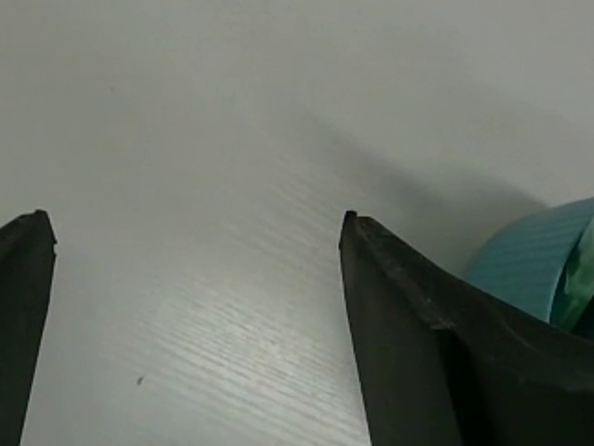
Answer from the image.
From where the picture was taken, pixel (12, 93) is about 31.6 cm away.
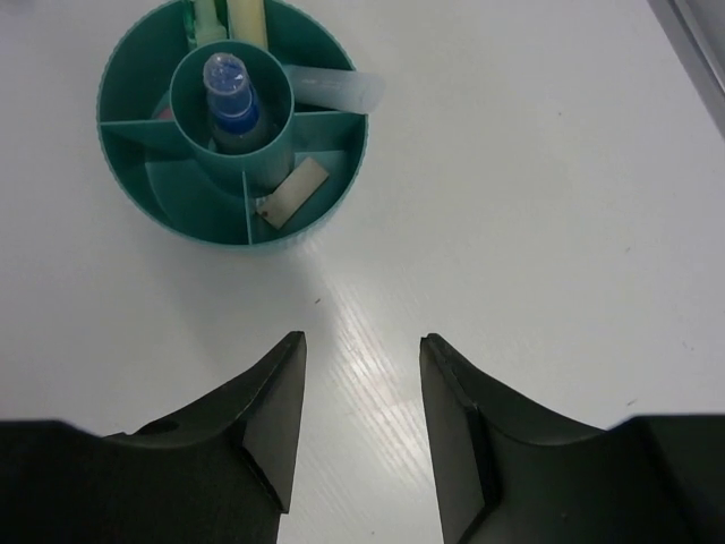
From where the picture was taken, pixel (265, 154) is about 23.4 cm away.
